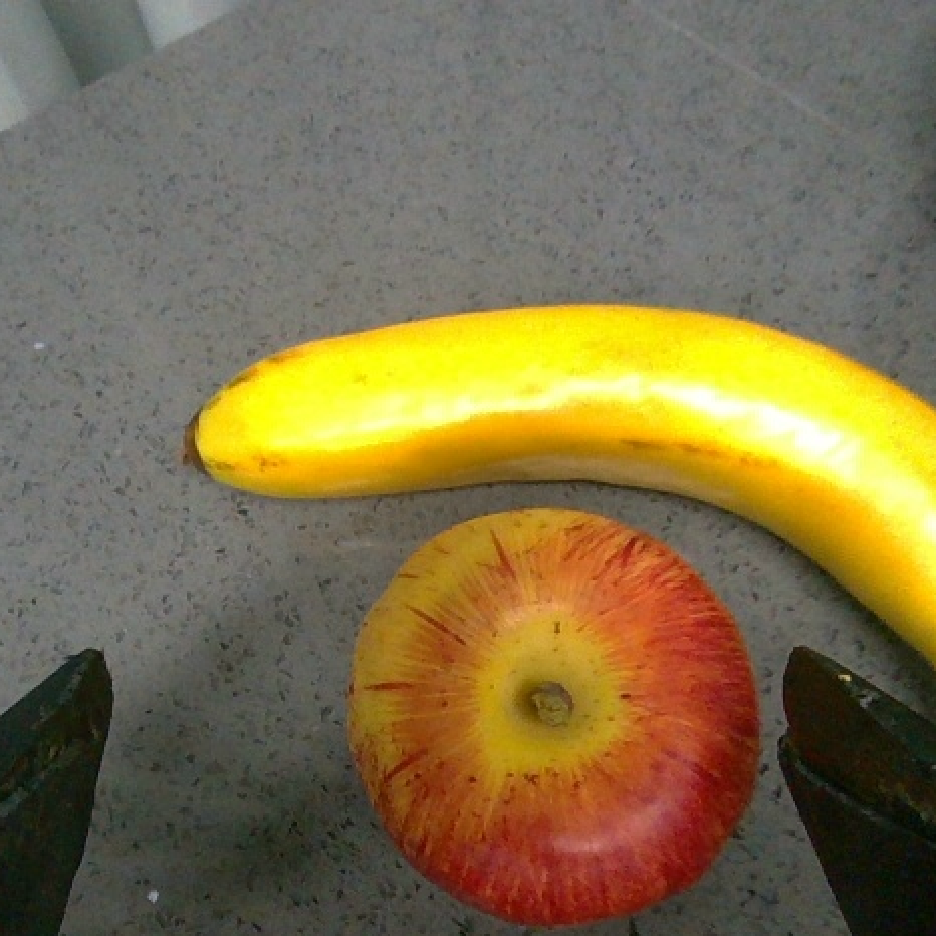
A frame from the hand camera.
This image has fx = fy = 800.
Scanning the image from right to left, is the yellow banana at column 730, row 412 passed before the apple at column 555, row 704?
A: yes B: no
A
Pushing a blind up over this picture from the bottom, which disappears first: the yellow banana at column 730, row 412 or the apple at column 555, row 704?
A: the apple B: the yellow banana
A
If you crop this photo from the top edge downward, is the apple at column 555, row 704 the last of the two to be cut away, compared with the yellow banana at column 730, row 412?
A: yes B: no
A
From the camera's view, which of left or right makes the statement 'the apple at column 555, row 704 lies to the ___ of the yellow banana at column 730, row 412' true?
A: left B: right
A
